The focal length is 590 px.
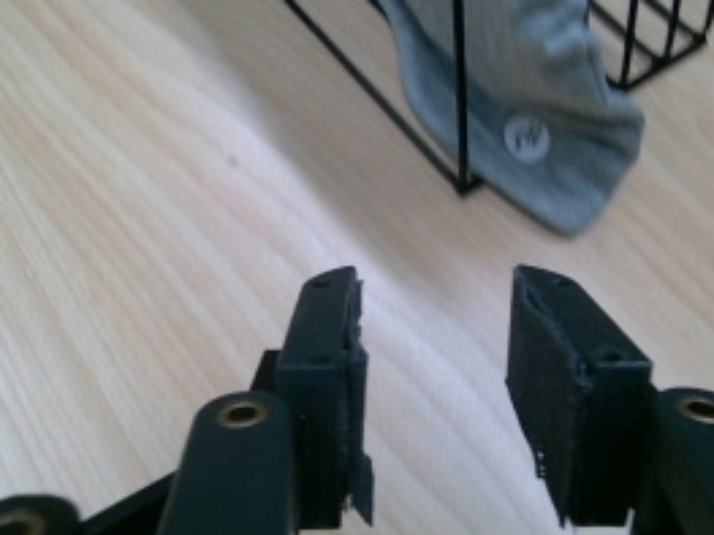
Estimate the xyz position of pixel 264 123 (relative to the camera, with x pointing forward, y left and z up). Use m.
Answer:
(0.223, 0.034, 0.054)

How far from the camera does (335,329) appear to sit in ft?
0.27

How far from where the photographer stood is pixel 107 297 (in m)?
0.19

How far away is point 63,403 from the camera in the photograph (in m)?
0.17

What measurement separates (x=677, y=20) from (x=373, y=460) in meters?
0.23

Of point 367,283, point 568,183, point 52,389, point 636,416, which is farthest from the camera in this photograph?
point 568,183

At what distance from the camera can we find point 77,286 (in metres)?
0.19

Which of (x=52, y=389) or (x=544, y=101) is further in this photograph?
(x=544, y=101)

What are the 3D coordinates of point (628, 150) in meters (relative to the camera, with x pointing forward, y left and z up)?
(0.221, -0.104, 0.045)

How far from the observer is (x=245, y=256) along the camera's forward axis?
7.79 inches

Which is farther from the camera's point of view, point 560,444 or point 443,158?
point 443,158

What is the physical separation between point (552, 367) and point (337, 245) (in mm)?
129

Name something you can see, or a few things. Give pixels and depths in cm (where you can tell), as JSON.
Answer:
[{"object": "small round grey tag", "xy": [528, 139], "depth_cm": 22.3}, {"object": "rack wire", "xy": [652, 17]}, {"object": "cloth", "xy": [514, 42], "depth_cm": 19.3}]

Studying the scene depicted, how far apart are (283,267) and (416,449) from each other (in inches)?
2.86

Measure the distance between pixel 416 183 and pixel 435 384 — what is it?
0.250ft

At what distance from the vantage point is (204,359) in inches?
7.14

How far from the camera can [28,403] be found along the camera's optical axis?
0.560 ft

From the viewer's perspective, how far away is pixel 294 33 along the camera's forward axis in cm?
24.6
